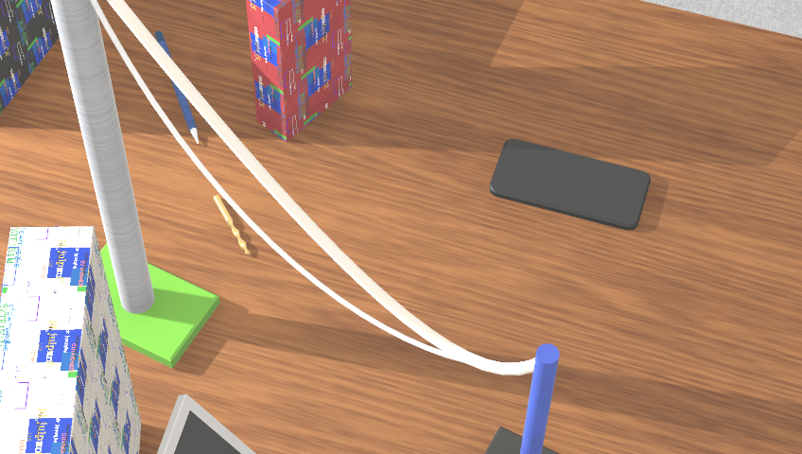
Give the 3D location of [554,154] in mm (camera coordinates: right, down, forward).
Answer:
(144, -68, 1479)

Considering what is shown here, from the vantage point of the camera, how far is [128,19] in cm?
104.9

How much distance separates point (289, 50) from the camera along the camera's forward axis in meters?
1.402

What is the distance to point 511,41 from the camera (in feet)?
5.166

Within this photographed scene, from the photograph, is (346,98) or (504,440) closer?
(504,440)

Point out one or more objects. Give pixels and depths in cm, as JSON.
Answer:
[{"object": "pen", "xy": [180, 96], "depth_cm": 151.5}]

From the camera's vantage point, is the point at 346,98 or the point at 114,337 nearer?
the point at 114,337

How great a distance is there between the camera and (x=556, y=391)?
1.337 m

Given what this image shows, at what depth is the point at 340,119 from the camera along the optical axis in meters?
1.511

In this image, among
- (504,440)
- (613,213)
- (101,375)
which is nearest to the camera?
(101,375)

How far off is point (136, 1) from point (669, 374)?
66.0 centimetres

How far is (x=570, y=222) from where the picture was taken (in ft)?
4.733

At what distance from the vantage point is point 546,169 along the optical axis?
1.468 metres

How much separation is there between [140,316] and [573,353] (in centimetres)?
37.5

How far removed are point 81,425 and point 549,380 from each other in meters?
0.328

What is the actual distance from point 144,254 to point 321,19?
27.4 centimetres

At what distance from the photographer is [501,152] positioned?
1.480m

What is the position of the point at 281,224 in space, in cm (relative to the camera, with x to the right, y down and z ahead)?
(-10.9, -0.2, 143.6)
